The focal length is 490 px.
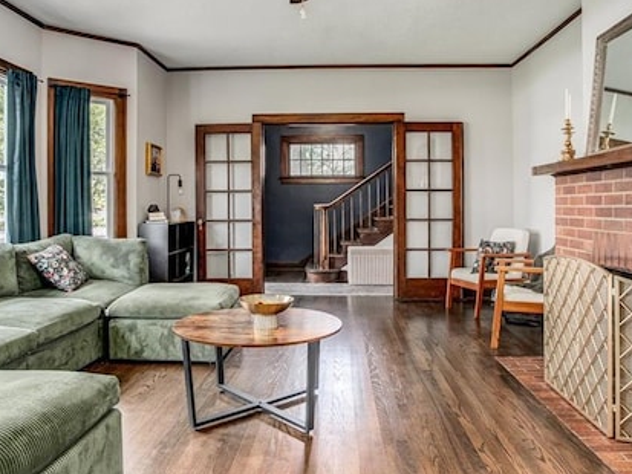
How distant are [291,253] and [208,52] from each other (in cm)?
426

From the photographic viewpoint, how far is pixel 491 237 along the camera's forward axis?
5.26 metres

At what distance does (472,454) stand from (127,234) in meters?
3.85

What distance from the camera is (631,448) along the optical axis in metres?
2.19

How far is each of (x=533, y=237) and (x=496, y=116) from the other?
1.49m

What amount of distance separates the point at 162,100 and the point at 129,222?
1587 millimetres

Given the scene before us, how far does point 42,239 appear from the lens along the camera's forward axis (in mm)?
4247

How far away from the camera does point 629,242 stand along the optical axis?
251 centimetres

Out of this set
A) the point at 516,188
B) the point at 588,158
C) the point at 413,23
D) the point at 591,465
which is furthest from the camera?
the point at 516,188

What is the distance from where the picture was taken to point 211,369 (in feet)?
10.9

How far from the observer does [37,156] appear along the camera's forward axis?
14.0 ft

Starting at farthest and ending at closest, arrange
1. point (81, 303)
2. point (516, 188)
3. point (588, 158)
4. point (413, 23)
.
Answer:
point (516, 188) → point (413, 23) → point (81, 303) → point (588, 158)

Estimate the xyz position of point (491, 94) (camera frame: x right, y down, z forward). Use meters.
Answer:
(2.01, -1.64, 5.55)

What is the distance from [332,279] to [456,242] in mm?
2137

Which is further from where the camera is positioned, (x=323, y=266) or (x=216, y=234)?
(x=323, y=266)

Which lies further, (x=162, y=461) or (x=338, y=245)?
(x=338, y=245)

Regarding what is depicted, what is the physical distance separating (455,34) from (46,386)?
14.1ft

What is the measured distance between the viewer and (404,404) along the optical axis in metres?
2.71

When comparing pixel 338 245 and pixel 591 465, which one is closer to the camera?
pixel 591 465

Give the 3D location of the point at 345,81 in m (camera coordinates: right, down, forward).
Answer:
(0.33, -1.78, 5.55)

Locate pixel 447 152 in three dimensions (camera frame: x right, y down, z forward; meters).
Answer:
(1.52, -0.98, 5.64)

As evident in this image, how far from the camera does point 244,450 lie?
2210mm

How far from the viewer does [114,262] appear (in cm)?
406
